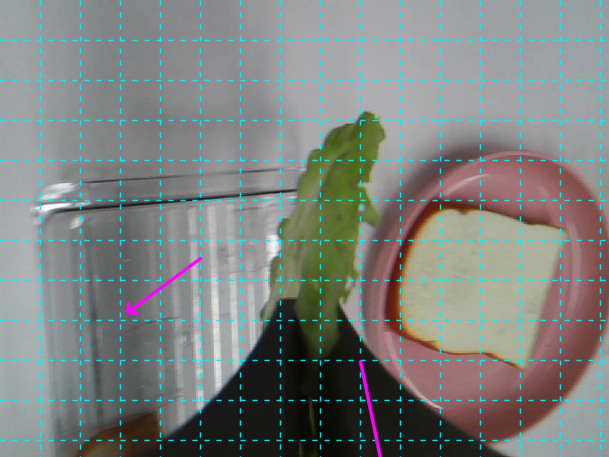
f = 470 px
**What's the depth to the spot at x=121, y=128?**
258 millimetres.

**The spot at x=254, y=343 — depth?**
297 millimetres.

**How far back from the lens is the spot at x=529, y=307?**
345 millimetres.

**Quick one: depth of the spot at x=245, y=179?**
286 millimetres.

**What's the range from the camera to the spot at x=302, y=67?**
292 millimetres.

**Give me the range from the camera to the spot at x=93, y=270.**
259 millimetres.

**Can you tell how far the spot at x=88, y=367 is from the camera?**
262 millimetres.

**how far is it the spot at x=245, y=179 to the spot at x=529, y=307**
227 millimetres.

